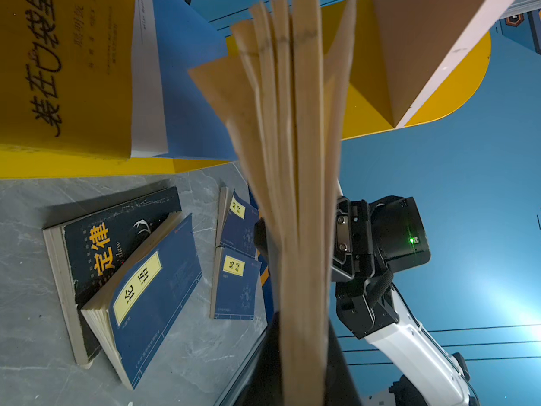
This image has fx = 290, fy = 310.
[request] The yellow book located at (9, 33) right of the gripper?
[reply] no
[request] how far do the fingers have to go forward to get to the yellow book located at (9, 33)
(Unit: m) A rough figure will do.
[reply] 0.10m
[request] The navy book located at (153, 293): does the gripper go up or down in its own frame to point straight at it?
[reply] down
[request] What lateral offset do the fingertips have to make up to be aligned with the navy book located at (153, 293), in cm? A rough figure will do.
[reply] left 20cm
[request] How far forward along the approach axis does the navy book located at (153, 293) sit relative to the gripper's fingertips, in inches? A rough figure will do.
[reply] 9in
